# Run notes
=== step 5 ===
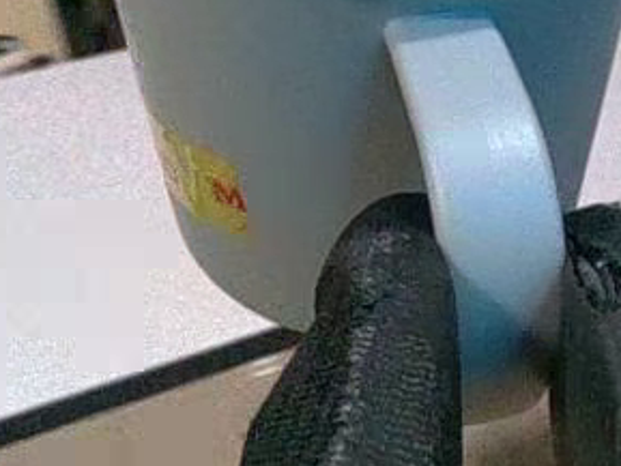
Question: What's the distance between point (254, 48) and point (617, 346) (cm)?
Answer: 5.1 cm

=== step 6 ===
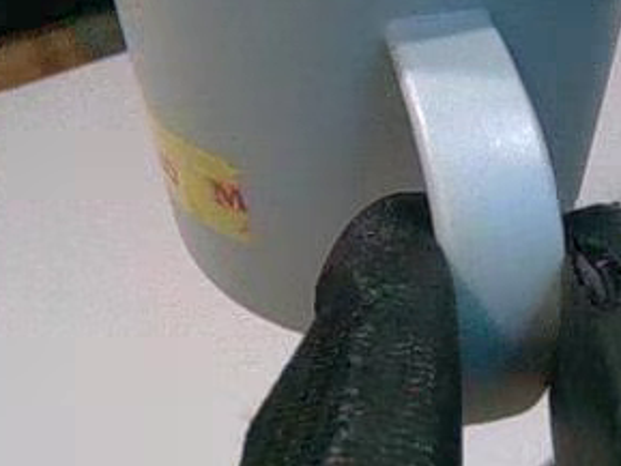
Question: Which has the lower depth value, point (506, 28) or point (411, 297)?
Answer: Point (411, 297)

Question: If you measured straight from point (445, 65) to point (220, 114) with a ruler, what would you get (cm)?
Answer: 3.7 cm

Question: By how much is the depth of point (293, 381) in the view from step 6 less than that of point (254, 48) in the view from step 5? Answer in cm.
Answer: 2.7 cm

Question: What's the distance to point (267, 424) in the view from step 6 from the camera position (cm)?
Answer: 6.7 cm

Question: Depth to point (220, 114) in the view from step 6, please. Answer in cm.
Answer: 11.3 cm

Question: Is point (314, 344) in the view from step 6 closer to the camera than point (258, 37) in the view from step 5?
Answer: Yes

